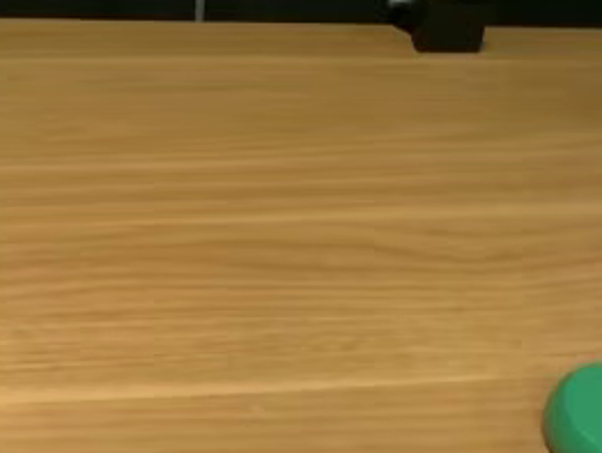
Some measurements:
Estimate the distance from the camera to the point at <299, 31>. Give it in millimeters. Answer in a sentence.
The point at <299, 31> sits about 610 mm away.
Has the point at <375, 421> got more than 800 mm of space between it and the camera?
no
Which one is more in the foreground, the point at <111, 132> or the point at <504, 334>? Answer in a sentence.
I'd say the point at <504, 334>.
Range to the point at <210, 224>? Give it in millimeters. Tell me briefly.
402 mm.
